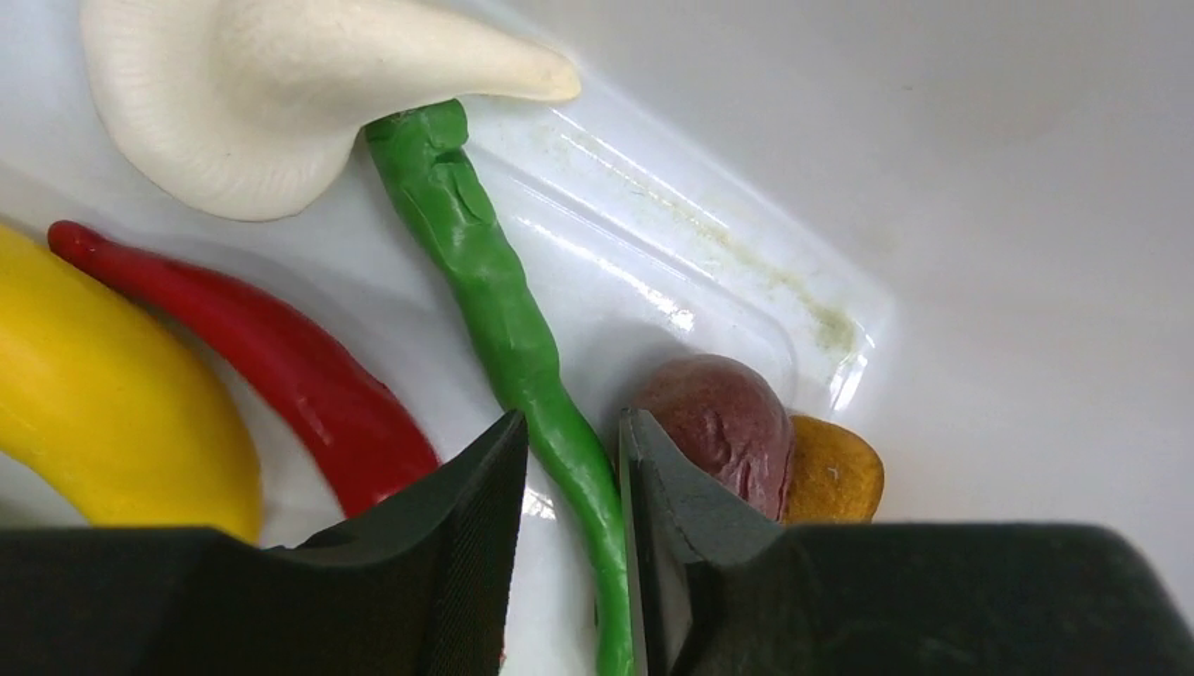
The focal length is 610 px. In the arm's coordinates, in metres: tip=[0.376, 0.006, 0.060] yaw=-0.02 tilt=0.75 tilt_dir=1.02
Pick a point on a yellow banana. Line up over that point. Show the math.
Yellow banana: pixel (121, 426)
Where the gripper would land: (541, 394)
Error right in the image ~ -0.092 m
Error up in the image ~ 0.009 m (measured parallel to the ground, though from here the point appears below the landing spot)
Image right, in the arm's axes = (cos(yaw), sin(yaw)) = (cos(-0.02), sin(-0.02)) = (1.000, -0.020)
Image up, in the arm's axes = (-sin(yaw), cos(yaw)) = (0.020, 1.000)
Move = error right * image right + error up * image up = -0.092 * (1.000, -0.020) + 0.009 * (0.020, 1.000) = (-0.092, 0.011) m
New position = tip + move = (0.376, 0.006) + (-0.092, 0.011) = (0.284, 0.017) m
Length of the move = sqrt((-0.092)**2 + 0.011**2) = 0.093 m
Lined up before the move (within 0.02 m)? 0.093 >= 0.02, so no
